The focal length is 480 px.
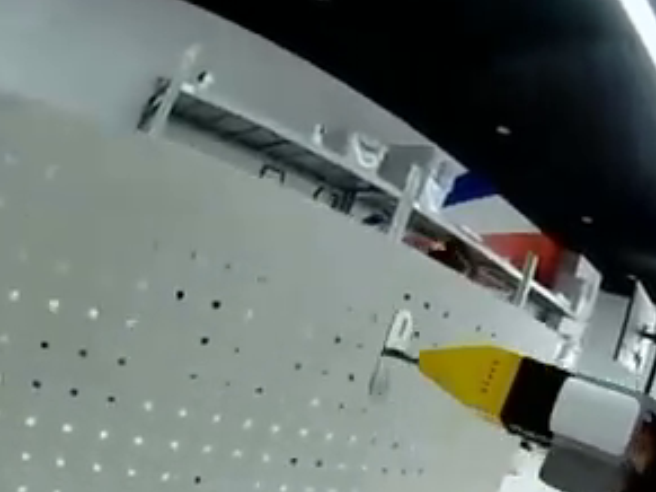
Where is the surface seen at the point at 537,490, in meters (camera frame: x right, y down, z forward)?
(0.631, 0.678, 1.168)

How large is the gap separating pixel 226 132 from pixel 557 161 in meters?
2.483

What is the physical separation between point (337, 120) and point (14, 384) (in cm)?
323.9

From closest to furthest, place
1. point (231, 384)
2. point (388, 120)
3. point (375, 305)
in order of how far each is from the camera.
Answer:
point (231, 384), point (375, 305), point (388, 120)

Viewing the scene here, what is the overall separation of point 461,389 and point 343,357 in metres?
0.197

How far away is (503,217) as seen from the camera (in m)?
4.461

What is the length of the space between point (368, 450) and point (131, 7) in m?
2.917

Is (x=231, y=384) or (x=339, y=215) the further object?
(x=339, y=215)

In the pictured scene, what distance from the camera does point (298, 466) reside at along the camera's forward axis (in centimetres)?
35.3

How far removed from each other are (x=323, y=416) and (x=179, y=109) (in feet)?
7.829

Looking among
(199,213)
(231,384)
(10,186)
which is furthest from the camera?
(231,384)

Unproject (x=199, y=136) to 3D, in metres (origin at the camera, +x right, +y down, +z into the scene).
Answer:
(-0.746, -0.681, 2.751)

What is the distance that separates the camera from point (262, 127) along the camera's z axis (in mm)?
2483

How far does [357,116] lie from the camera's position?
341.3 centimetres

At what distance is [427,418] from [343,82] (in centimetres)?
321.5

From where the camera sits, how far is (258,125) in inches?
96.76

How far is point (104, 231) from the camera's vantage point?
268 millimetres

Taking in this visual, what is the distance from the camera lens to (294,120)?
3.136 meters

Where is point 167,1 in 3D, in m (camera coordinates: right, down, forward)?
(-0.937, -1.581, 2.583)

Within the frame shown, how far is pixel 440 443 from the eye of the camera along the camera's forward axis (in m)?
0.441

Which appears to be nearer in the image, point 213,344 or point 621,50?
point 213,344

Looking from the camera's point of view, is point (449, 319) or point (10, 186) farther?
point (449, 319)

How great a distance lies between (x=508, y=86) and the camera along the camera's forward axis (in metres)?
2.868
